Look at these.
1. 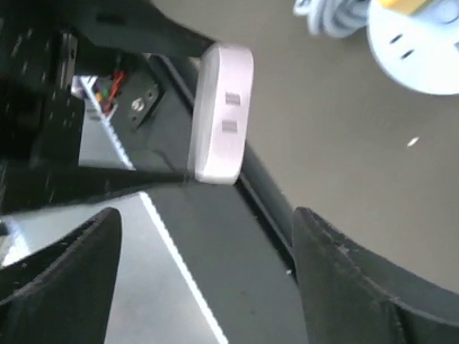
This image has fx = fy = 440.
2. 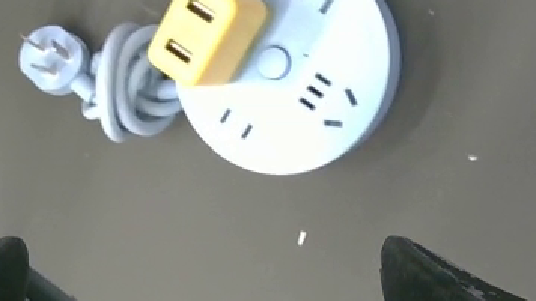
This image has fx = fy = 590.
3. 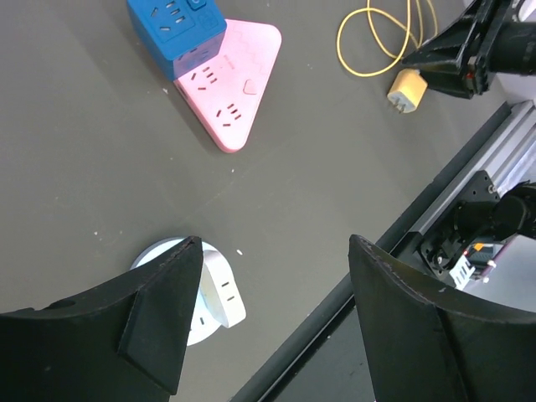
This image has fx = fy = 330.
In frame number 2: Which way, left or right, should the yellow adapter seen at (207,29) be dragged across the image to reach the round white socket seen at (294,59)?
Right
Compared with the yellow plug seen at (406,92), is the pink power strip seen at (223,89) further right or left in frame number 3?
Left
